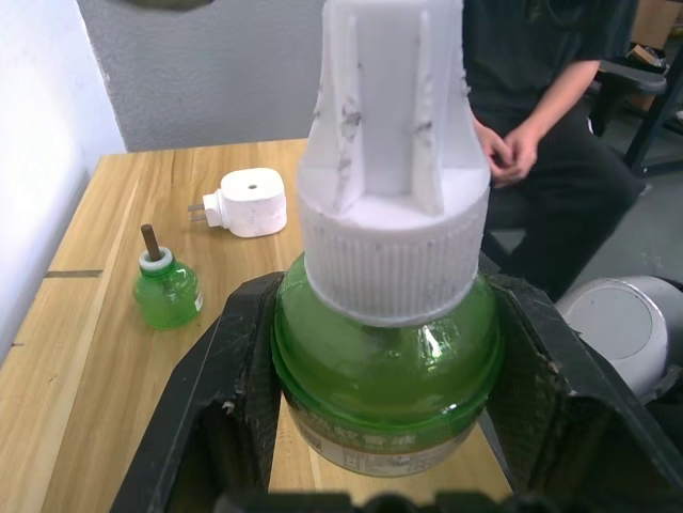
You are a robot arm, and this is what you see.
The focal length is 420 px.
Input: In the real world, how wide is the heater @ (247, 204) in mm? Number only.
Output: 59
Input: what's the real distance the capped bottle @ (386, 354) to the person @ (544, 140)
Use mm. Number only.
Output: 974
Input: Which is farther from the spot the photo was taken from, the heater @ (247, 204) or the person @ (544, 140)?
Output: person
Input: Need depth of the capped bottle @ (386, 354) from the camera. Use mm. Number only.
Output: 63
